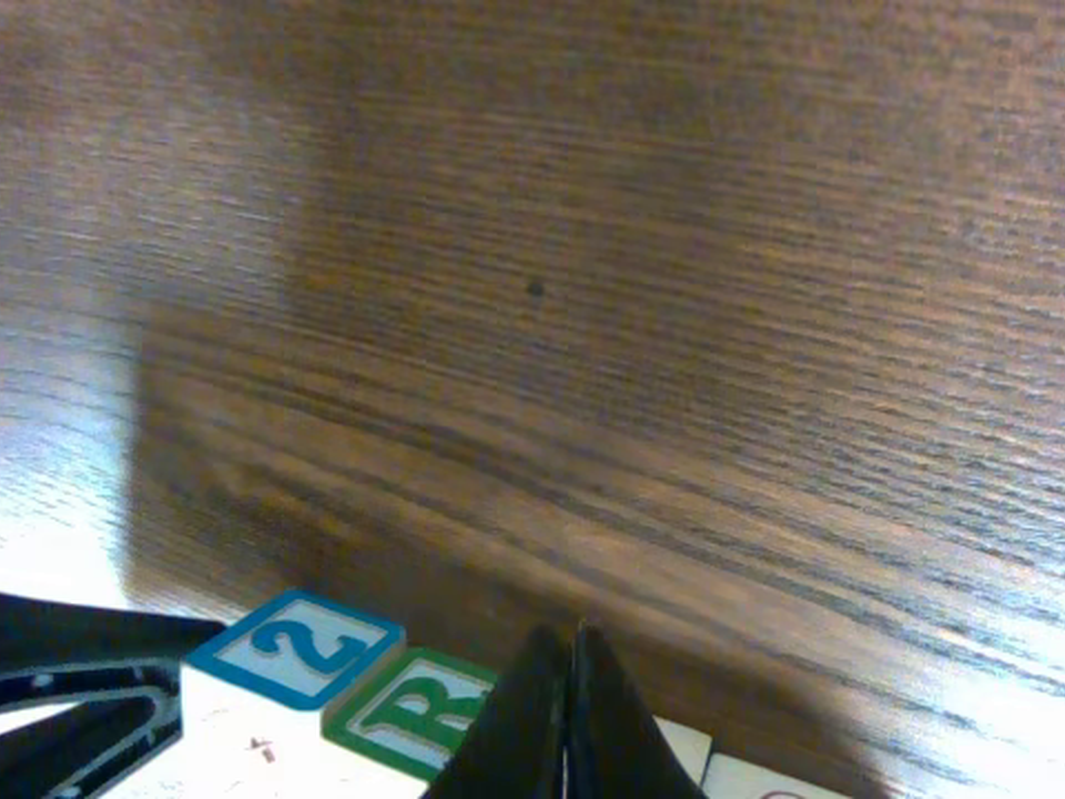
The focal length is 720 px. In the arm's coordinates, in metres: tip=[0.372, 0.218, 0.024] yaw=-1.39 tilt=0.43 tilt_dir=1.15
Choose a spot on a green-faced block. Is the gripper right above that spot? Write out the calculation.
Green-faced block: pixel (402, 722)
Going straight down, the gripper lands at: (625, 569)
Gap right in the image ≈ -0.033 m
Gap up in the image ≈ -0.024 m
Image right, in the arm's axes = (cos(yaw), sin(yaw)) = (cos(-1.39), sin(-1.39)) = (0.180, -0.984)
Image up, in the arm's axes = (-sin(yaw), cos(yaw)) = (0.984, 0.180)
Move = gap right · image right + gap up · image up = -0.033 · (0.180, -0.984) + (-0.024) · (0.984, 0.180) = (-0.030, 0.028) m
Target = tip + move = (0.372, 0.218) + (-0.030, 0.028) = (0.342, 0.246) m
Length of the move = √((-0.030)² + 0.028²) = 0.041 m
Lined up (within 0.02 m)? 0.041 ≥ 0.02, so no
